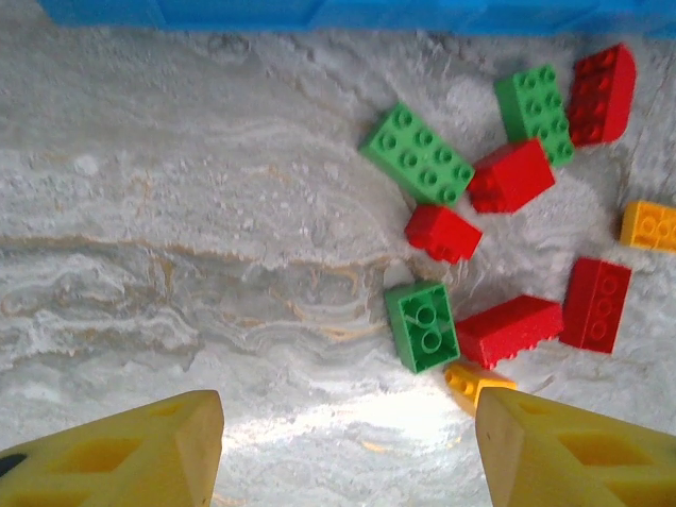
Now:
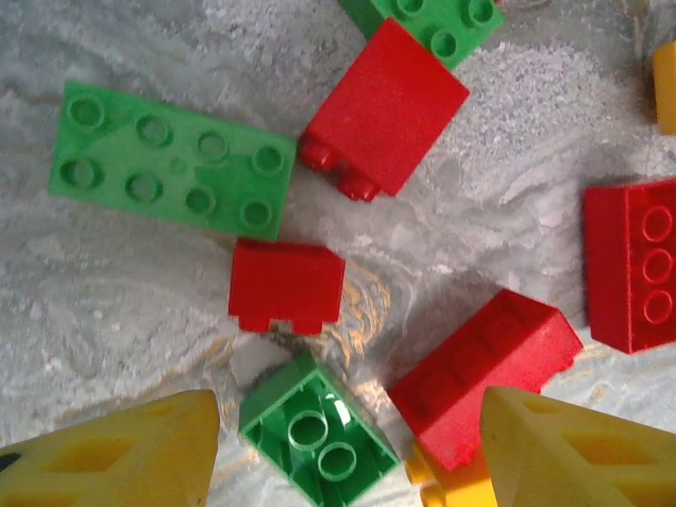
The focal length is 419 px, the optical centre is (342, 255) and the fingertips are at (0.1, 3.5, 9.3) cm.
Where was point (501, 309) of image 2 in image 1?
[522, 301]
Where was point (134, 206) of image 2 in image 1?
[399, 166]
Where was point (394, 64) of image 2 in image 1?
[533, 157]
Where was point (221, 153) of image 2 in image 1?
[444, 161]
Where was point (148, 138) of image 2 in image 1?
[419, 140]
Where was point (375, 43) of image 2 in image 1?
[529, 144]
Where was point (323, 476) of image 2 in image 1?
[422, 347]
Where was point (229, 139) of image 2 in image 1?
[450, 156]
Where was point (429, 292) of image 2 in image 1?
[490, 279]
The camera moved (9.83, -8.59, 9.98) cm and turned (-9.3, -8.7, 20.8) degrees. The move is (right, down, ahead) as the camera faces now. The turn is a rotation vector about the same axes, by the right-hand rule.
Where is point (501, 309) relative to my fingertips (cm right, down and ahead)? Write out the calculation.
Match in image 1: (522, 301)
Lens distortion: small
Corrected for the turn = (522, 301) rotated by (9.3, 8.7, -20.8) degrees = (596, 150)
Parallax in y = 150 - 309 = -159 px
Pixels from centre = 150 - 255 = -105 px
Depth = (focal length * move down - pixels from centre * move ahead) / parallax = (419 * (-8.59) - (-105) * 9.98) / (-159) = (-3599.21 - (-1047.9)) / (-159) = -2551.31 / (-159) = 16.0 cm
Right of the camera = (x - centre x) * depth / focal length = (501 - 342) * 16.0 / 419 = 6.1 cm
Down from the camera = (y - centre y) * depth / focal length = (309 - 255) * 16.0 / 419 = 2.1 cm
From the fingertips = (right, down, depth) - fingertips = (6.1, 2.1, 16.0) - (0.1, 3.5, 9.3) = (6.0, -1.4, 6.7) cm
Between the fingers? no
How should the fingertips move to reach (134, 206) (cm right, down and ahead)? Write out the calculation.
Match in image 1: (399, 166)
Lens distortion: small
Corrected for the turn = (399, 166) rotated by (9.3, 8.7, -20.8) degrees = (418, 61)
Parallax in x = 418 - 134 = 284 px
Pixels from centre = 418 - 342 = 76 px
Depth = (focal length * move right - pixels from centre * move ahead) / parallax = (419 * 9.83 - 76 * 9.98) / 284 = (4118.77 - 758.48) / 284 = 3360.29 / 284 = 11.8 cm
Right of the camera = (x - centre x) * depth / focal length = (134 - 342) * 11.8 / 419 = -5.9 cm
Down from the camera = (y - centre y) * depth / focal length = (206 - 255) * 11.8 / 419 = -1.4 cm
From the fingertips = (right, down, depth) - fingertips = (-5.9, -1.4, 11.8) - (0.1, 3.5, 9.3) = (-6.0, -4.9, 2.5) cm
Between the fingers? no
